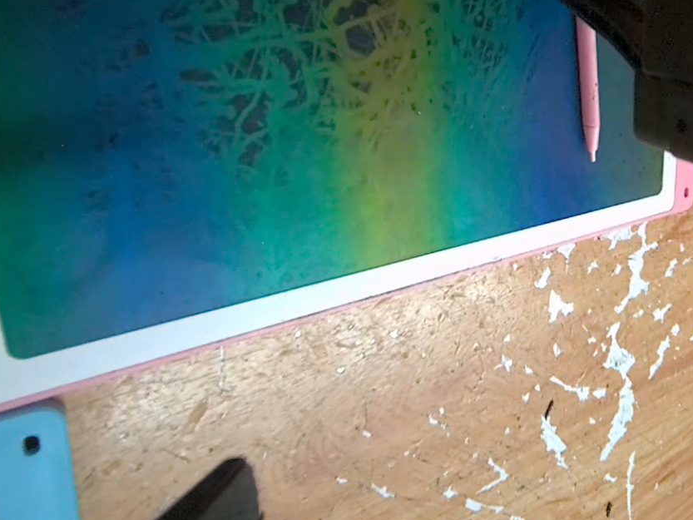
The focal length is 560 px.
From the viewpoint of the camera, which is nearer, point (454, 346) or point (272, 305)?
point (272, 305)

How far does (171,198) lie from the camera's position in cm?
17.1

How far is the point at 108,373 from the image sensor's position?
18.1 centimetres

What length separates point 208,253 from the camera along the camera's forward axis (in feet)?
0.59

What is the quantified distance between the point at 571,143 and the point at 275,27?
11.7 cm

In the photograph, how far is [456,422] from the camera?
0.764ft

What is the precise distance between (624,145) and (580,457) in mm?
146

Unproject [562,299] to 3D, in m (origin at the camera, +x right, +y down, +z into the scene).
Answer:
(0.093, 0.018, 0.235)

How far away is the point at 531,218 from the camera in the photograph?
0.21 metres

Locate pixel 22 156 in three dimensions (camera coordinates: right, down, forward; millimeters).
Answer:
(-70, -24, 158)

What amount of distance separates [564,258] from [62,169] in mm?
170

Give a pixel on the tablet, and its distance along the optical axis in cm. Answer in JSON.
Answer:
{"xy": [161, 32], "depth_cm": 15.7}

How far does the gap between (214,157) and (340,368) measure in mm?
79

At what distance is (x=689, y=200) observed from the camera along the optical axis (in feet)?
0.80

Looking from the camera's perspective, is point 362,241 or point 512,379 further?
point 512,379

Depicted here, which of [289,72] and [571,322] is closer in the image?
[289,72]

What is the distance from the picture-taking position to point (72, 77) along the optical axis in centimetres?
15.6

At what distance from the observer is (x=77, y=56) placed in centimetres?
15.4
